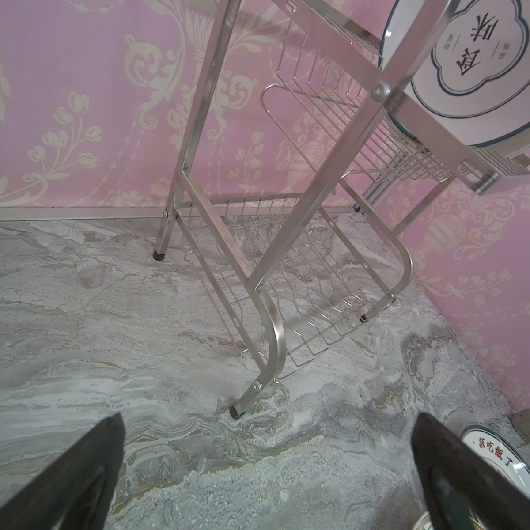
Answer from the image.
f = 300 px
Input: Is the navy-rimmed round plate at (502, 74) located on the left relative to the gripper in this image? True or false?
Output: False.
Input: Along the tool's pointing axis, how far past the tip is the navy-rimmed round plate at (502, 74)?
Output: 299 millimeters.
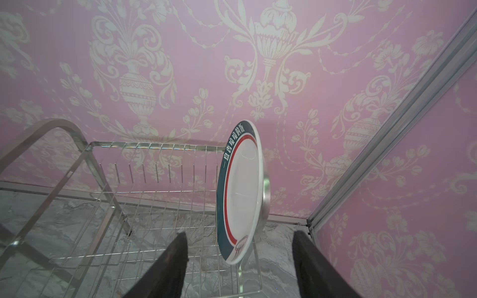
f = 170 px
Input: Along the tool's pointing axis, how far past the tip is the navy-rimmed round plate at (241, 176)?
Output: 178 millimeters.
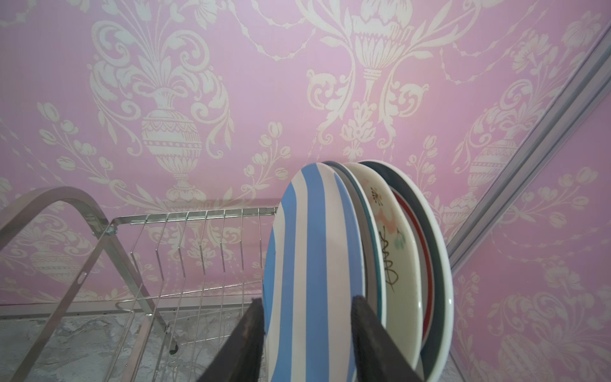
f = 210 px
Input: Along the tool's pointing axis, how far past the tip is the cream floral plate at (399, 251)?
Output: 42 millimeters.
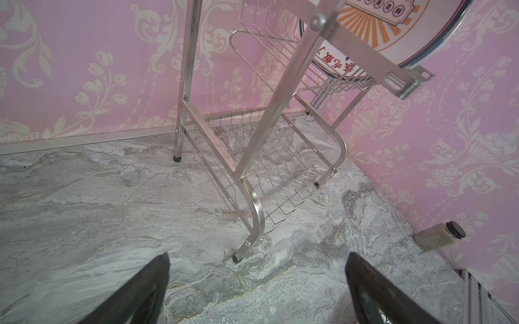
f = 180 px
Input: Along the tool's pointing axis, how far past the tip is the dish rack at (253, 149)?
Output: 128 millimeters.
